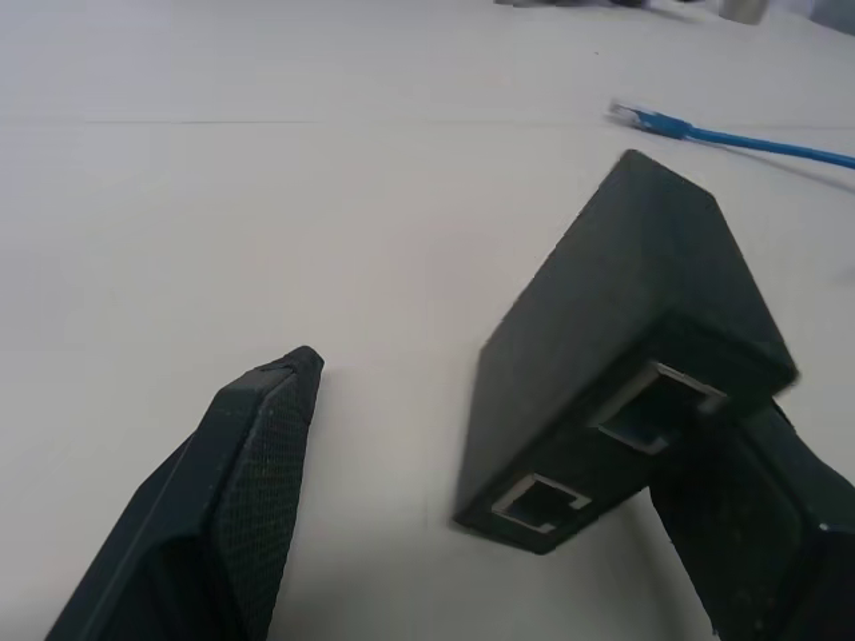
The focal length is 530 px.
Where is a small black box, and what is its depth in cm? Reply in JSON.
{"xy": [639, 334], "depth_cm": 5.9}
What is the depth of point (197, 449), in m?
0.064
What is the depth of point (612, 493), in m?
0.075
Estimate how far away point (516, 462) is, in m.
0.075
